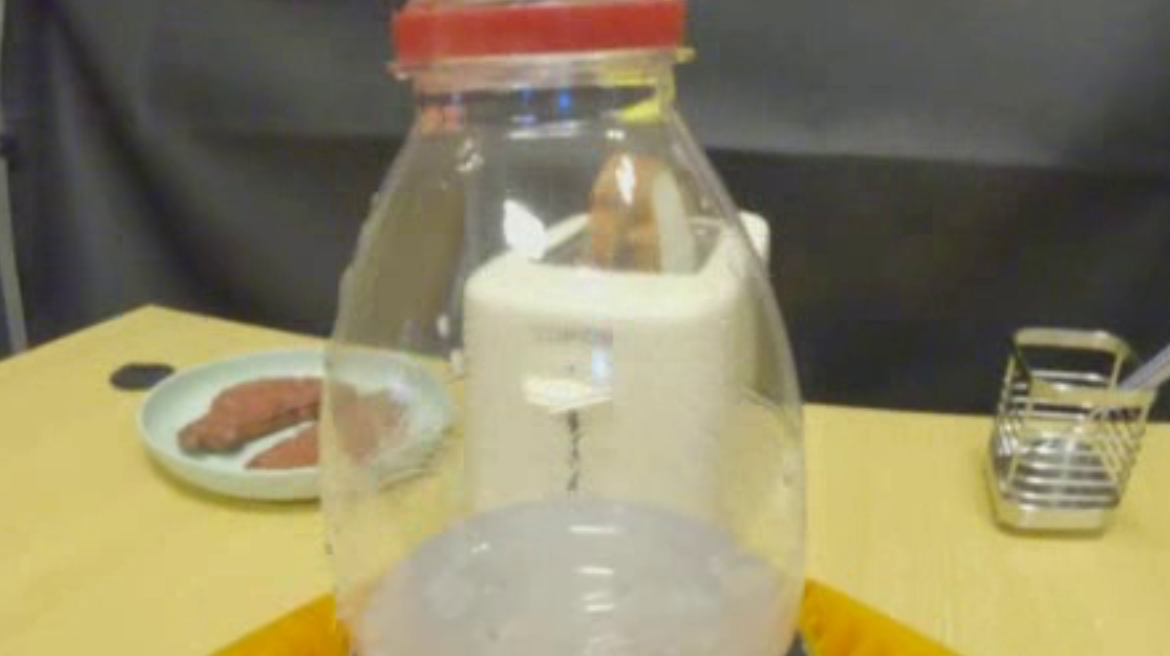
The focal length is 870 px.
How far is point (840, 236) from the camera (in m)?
0.655
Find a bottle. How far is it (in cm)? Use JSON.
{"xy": [566, 497], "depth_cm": 9.0}
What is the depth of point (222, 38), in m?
0.831
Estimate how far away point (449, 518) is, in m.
0.092
